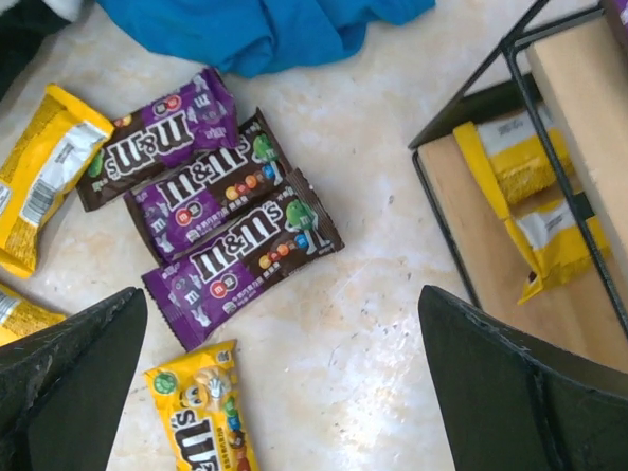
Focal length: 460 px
<question>Tell me the distance from the viewpoint to the spot at pixel (466, 168). Write numbers in words.</question>
<answer>thirty-two centimetres</answer>
<question>How far apart are the spot at pixel (300, 256) and the spot at pixel (293, 330) in real space, point to point? Write numbers in words.</question>
<answer>six centimetres</answer>
<question>Which one is farther, camera-wise: the spot at pixel (53, 378) or the spot at pixel (293, 330)?</question>
<answer>the spot at pixel (293, 330)</answer>
<question>Measure how far the spot at pixel (253, 170) and the spot at pixel (135, 4) are from each other. Write numbers in words.</question>
<answer>fourteen centimetres</answer>
<question>what depth is the spot at pixel (135, 4) at
Write numbers in words.</question>
<answer>thirty-one centimetres</answer>
<question>What's the depth of the spot at pixel (300, 256) in this frame? Write numbers in words.</question>
<answer>thirty-one centimetres</answer>
